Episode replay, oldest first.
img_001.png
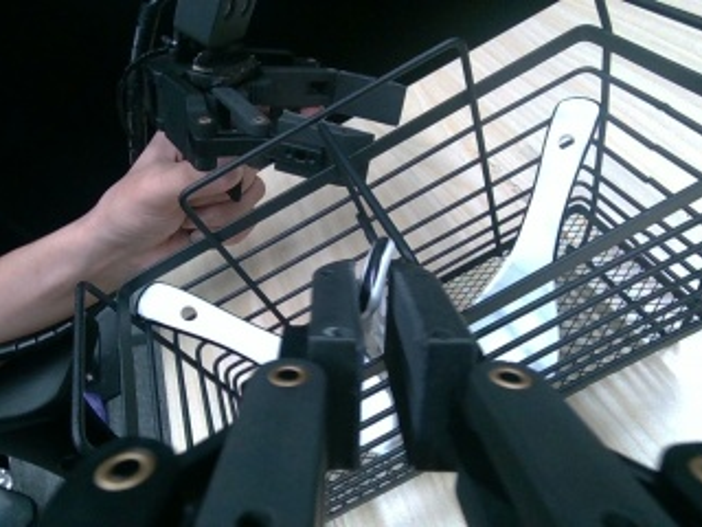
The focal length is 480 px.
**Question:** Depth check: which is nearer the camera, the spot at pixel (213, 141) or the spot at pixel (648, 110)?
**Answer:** The spot at pixel (213, 141) is nearer the lens.

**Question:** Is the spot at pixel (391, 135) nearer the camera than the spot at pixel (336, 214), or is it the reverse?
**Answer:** The closer one is the spot at pixel (391, 135).

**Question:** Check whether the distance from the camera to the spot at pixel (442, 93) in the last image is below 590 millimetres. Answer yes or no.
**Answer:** yes

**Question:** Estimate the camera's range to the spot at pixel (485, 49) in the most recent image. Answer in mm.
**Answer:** Close to 406 millimetres.

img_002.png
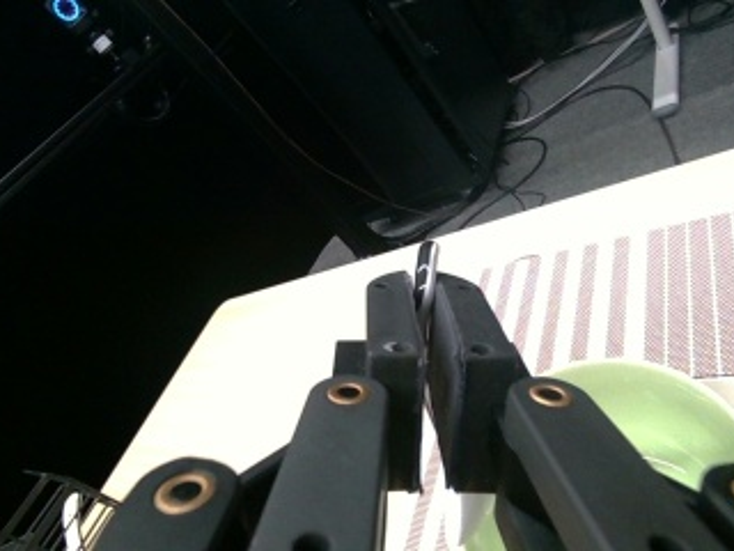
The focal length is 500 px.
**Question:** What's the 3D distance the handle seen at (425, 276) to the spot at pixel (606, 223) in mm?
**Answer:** The distance is about 322 millimetres.

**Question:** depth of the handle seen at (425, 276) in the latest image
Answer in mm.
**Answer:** 115 millimetres.

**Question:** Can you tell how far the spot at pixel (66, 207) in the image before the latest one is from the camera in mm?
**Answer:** I'd say 1047 millimetres.

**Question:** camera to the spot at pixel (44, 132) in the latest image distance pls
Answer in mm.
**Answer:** 1191 millimetres or so.

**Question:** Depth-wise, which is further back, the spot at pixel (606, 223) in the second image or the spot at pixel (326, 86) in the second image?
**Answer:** I think the spot at pixel (326, 86) in the second image.

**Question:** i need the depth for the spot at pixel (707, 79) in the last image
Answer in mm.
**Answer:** Looks like 1530 millimetres.

